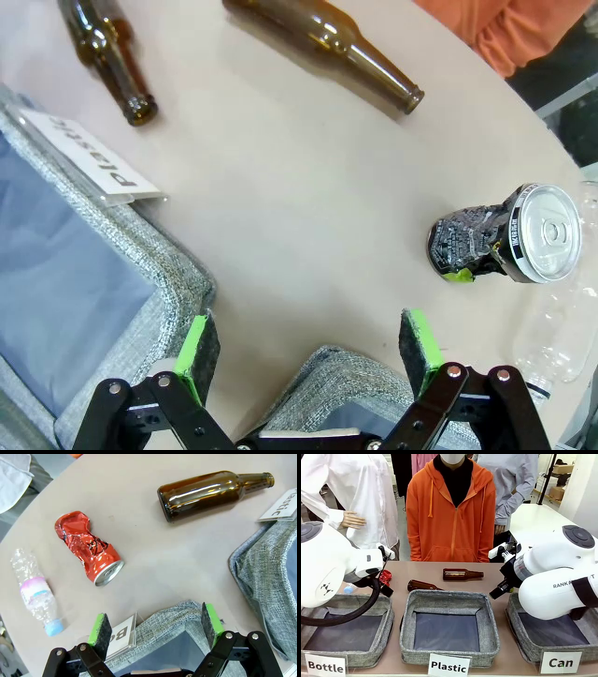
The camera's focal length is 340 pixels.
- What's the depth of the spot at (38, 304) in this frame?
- 8.4 inches
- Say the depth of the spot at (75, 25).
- 8.3 inches
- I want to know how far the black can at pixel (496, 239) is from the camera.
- 7.0 inches
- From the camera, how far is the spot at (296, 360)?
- 9.7 inches
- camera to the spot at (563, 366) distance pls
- 11.1 inches
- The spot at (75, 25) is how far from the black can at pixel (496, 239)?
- 14.4 inches
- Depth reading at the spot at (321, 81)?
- 11.0 inches
